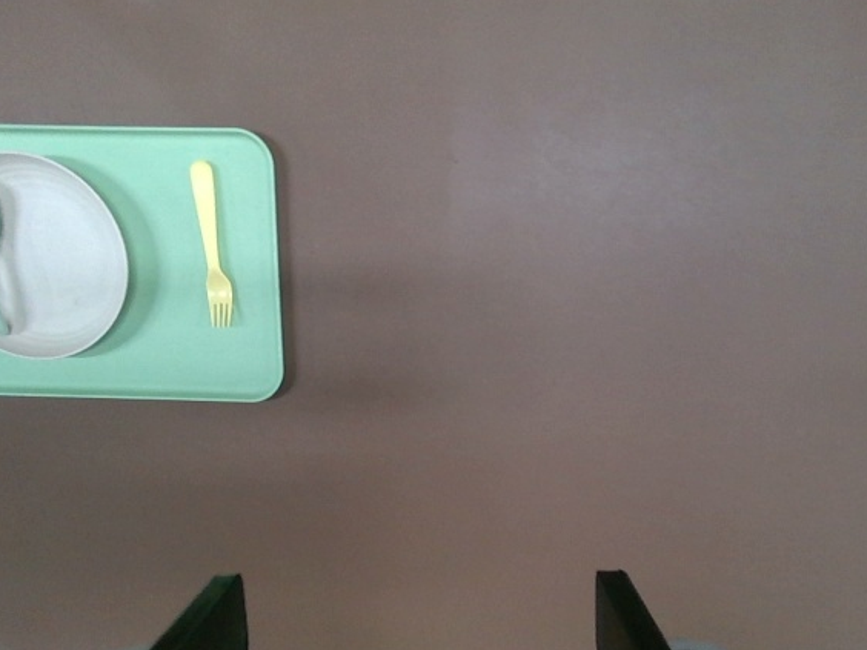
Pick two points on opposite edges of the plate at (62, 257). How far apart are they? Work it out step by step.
Real size: about 19.5 cm
Edge pixels: (46, 159), (46, 357)
Size in the image = 357 - 159 = 198 px
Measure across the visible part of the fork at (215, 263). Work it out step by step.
Real size: about 16.0 cm
Edge pixels: (200, 160), (224, 325)
Size in the image = sqrt((224 - 200)^2 + (325 - 160)^2) = 167 px
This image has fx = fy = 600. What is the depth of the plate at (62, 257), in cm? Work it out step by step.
Distance from the camera = focal length * real size / size in the image = 600 * 19.5 / 198 = 59.1 cm
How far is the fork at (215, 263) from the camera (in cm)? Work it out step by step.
Distance from the camera = focal length * real size / size in the image = 600 * 16.0 / 167 = 57.5 cm
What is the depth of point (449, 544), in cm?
64.8
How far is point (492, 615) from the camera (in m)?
0.666
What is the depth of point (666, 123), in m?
0.541
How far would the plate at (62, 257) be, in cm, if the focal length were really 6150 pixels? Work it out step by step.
Distance from the camera = focal length * real size / size in the image = 6150 * 19.5 / 198 = 605.7 cm
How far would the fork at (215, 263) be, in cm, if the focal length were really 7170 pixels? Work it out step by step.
Distance from the camera = focal length * real size / size in the image = 7170 * 16.0 / 167 = 686.9 cm
